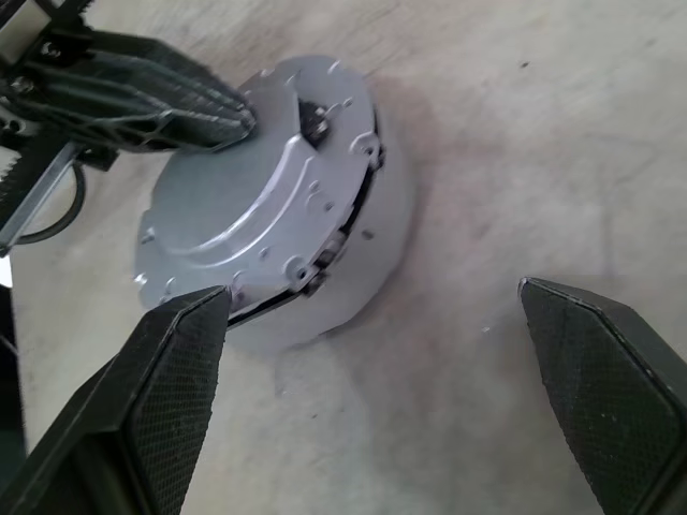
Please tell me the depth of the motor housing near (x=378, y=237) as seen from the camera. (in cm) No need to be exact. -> Approx. 11cm
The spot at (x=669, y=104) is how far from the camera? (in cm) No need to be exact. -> Approx. 11cm
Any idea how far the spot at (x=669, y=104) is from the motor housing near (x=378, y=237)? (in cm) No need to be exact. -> Approx. 8cm
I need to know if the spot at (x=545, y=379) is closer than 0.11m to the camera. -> Yes
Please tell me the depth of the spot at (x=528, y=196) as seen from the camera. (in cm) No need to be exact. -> Approx. 12cm
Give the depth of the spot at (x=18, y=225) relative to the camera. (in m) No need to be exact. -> Approx. 0.13m
